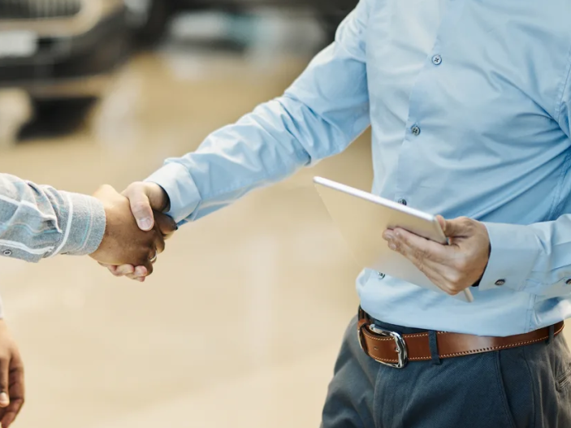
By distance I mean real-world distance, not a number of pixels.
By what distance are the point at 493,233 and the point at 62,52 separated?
5.95 m

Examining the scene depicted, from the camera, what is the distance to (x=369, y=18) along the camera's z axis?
248cm

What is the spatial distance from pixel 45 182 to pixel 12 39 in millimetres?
1073

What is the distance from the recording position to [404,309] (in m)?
2.37

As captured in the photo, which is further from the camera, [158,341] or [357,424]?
[158,341]

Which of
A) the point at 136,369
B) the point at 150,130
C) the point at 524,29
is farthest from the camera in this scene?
the point at 150,130

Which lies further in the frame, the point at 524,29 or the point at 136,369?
the point at 136,369

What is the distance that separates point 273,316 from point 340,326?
22cm

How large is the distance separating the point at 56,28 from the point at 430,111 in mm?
5724

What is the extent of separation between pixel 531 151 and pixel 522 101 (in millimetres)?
75

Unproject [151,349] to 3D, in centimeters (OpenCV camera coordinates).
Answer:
(-40, 40, 497)

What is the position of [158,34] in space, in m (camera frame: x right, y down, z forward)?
(-0.79, -1.12, 10.35)

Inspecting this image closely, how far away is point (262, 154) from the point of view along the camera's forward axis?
2.61 metres

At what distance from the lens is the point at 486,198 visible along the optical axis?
231 centimetres

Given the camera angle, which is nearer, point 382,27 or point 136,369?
point 382,27

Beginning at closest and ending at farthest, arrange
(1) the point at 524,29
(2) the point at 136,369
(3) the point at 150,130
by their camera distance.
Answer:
(1) the point at 524,29, (2) the point at 136,369, (3) the point at 150,130

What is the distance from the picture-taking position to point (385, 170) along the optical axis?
2402 millimetres

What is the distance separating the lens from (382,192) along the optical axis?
241cm

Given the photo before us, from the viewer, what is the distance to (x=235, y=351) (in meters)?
4.99

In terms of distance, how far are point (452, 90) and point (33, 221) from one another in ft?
1.96

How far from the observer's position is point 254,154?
2607 mm

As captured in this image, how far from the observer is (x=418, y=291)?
7.72 ft

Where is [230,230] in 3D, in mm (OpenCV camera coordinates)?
(-213, 62, 6406)
